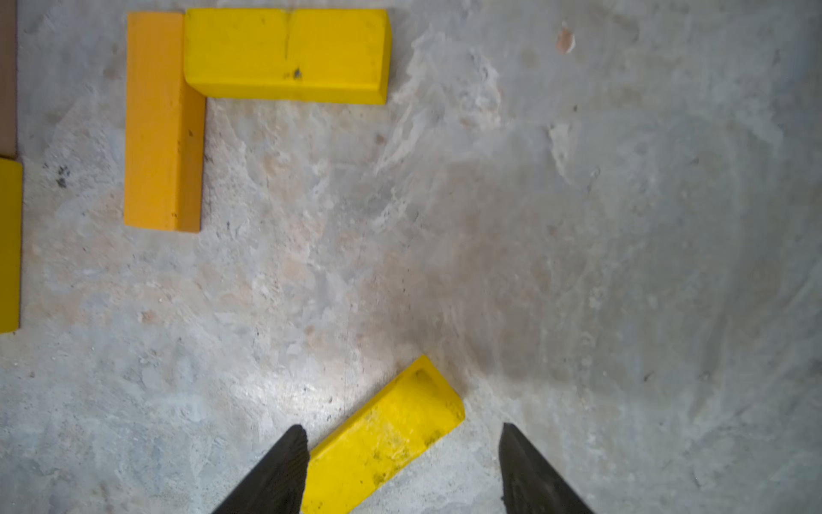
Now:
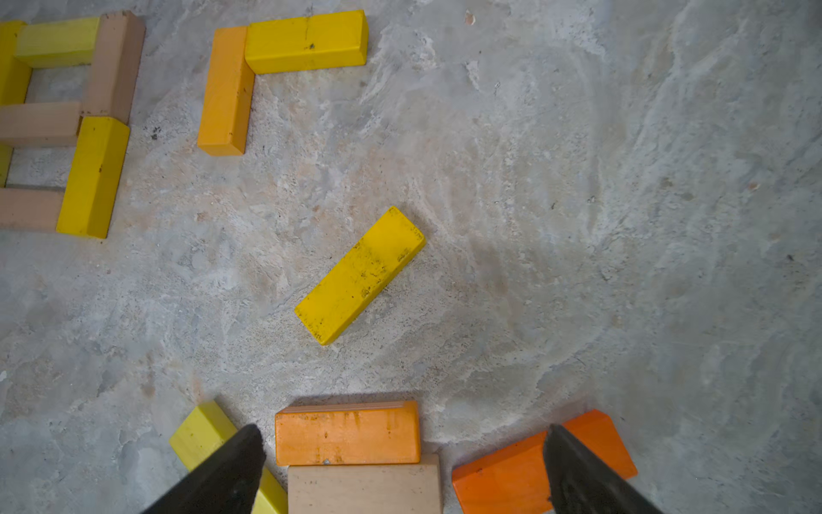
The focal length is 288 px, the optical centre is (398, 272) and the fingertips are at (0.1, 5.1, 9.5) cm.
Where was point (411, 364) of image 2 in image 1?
out of view
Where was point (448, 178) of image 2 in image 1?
[502, 314]
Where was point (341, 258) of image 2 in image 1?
[345, 420]
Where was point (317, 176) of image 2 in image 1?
[310, 282]
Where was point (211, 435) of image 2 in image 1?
out of view
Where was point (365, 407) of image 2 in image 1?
out of view
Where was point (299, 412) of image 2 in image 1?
out of view
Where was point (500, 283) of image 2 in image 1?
[556, 468]
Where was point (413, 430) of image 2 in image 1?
out of view
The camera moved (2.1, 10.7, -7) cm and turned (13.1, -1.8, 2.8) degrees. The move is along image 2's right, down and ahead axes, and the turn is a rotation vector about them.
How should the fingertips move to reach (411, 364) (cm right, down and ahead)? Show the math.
Match in image 1: out of view, so can't triangulate
Depth: about 18.5 cm
Right of the camera: about 0.8 cm
Down from the camera: about 5.5 cm
From the fingertips = (right, down, depth) - fingertips = (0.8, 5.5, 18.5) - (0.1, 5.1, 9.5) = (0.7, 0.4, 9.0) cm
Between the fingers? no
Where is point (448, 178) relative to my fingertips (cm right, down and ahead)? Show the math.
Match in image 1: (502, 314)
Lens distortion: small
Without the rotation = (502, 314) rotated by (-13.1, 1.8, -2.8) degrees = (523, 380)
Disparity in y = 380 - 178 = 202 px
Pixels from centre = 380 - 272 = 108 px
Depth = (focal length * move down - pixels from centre * move ahead) / disparity = (288 * 10.7 - 108 * (-7)) / 202 = (3081.6 - (-756)) / 202 = 3837.6 / 202 = 19.0 cm
Right of the camera: about 3.3 cm
Down from the camera: about -5.8 cm
From the fingertips = (right, down, depth) - fingertips = (3.3, -5.8, 19.0) - (0.1, 5.1, 9.5) = (3.2, -10.9, 9.5) cm
Between the fingers? no
